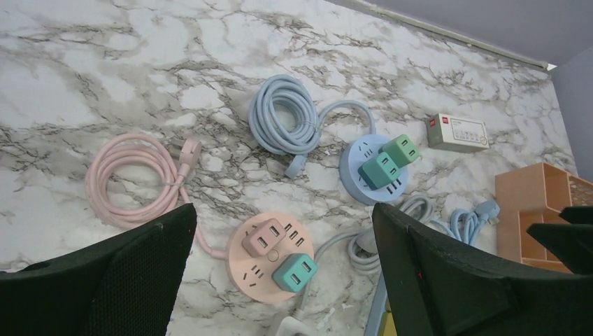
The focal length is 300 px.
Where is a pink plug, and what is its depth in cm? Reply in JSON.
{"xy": [268, 234], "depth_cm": 33.0}
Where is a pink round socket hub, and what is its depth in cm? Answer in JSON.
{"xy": [252, 269], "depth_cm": 35.8}
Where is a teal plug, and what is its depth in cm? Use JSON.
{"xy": [295, 272], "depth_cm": 32.9}
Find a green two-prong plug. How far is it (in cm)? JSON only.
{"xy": [400, 148], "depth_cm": 43.3}
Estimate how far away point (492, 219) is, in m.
0.559
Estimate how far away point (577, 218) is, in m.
0.320
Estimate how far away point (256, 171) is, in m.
0.424
